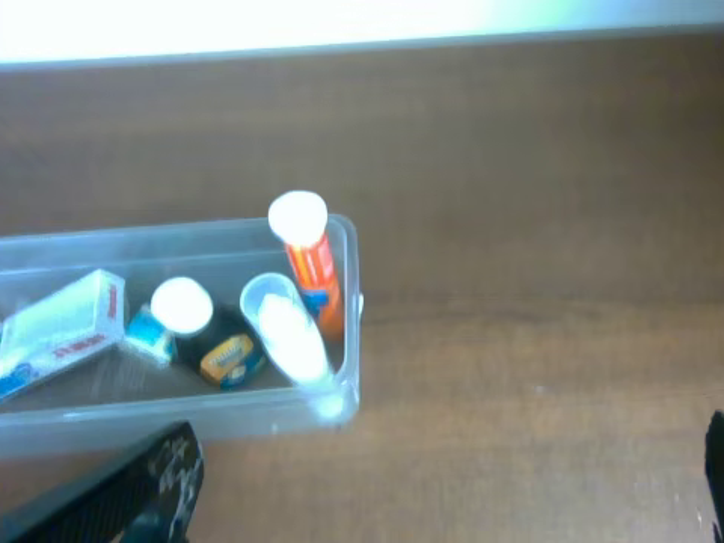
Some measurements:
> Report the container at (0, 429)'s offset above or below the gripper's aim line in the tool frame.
down by 15.2 centimetres
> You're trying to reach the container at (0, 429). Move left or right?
left
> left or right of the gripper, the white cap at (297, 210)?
left
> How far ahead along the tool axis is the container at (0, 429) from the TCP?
16.7 centimetres
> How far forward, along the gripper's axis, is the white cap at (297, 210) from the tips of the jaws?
21.1 centimetres
